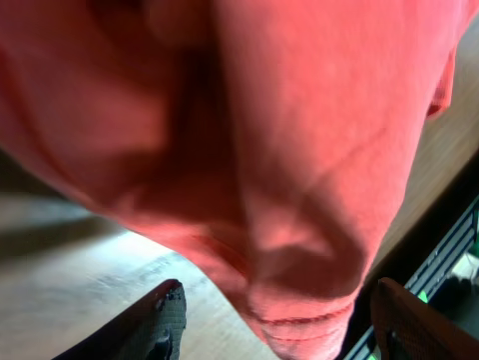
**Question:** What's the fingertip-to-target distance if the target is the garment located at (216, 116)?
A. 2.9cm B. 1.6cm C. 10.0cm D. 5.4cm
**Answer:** D

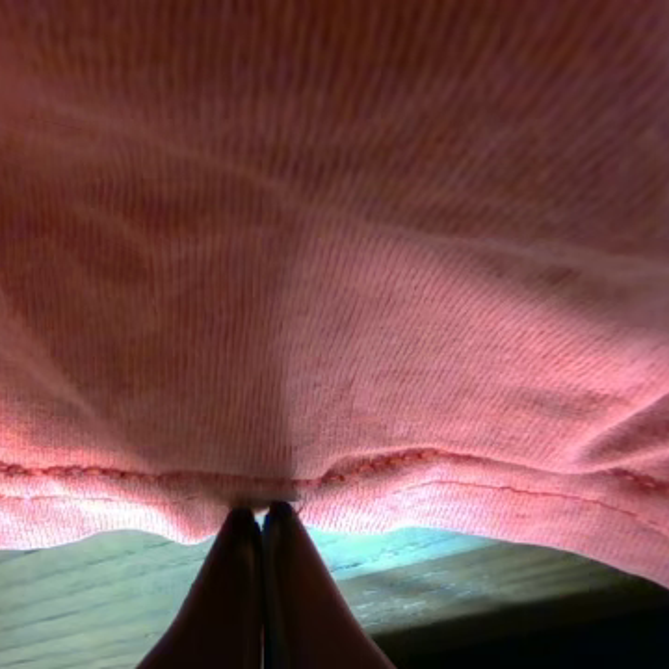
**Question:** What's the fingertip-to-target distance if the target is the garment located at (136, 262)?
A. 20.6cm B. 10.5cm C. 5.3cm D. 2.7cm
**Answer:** C

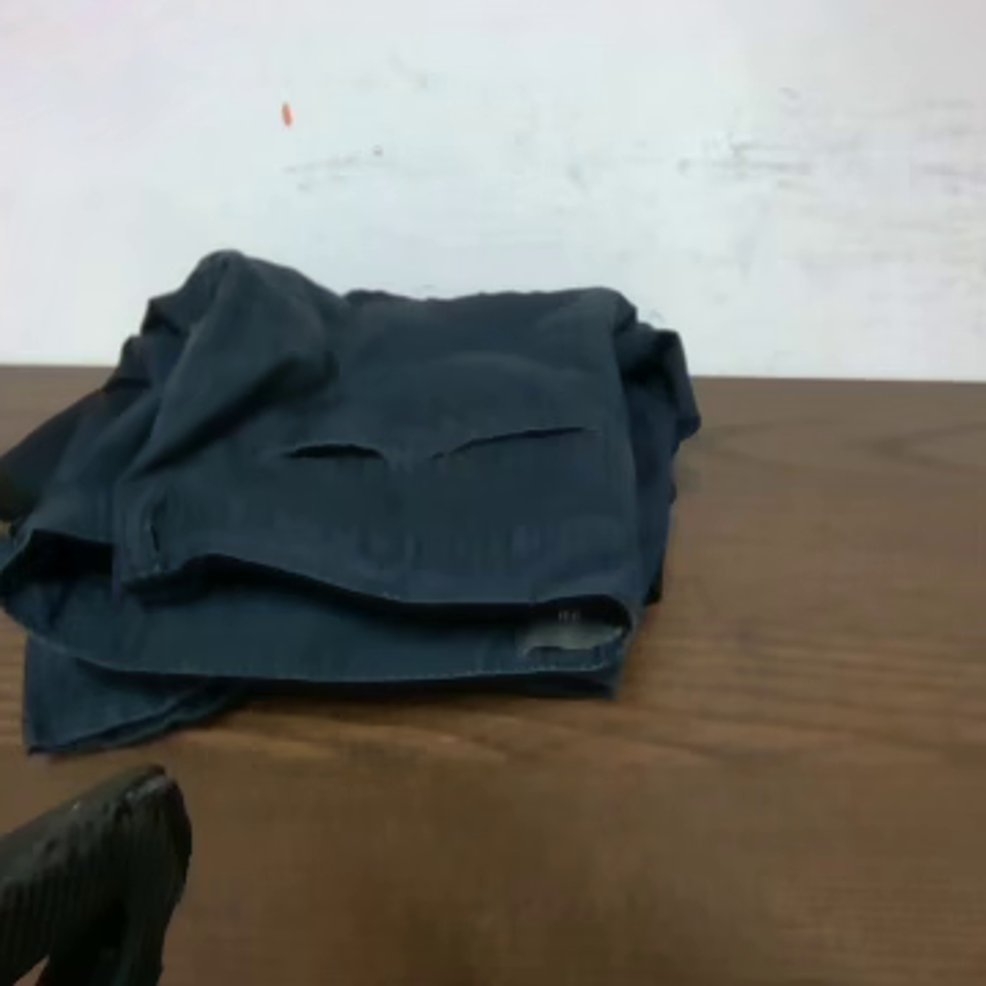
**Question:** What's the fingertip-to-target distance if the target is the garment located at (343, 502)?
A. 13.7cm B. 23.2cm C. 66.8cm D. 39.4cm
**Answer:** B

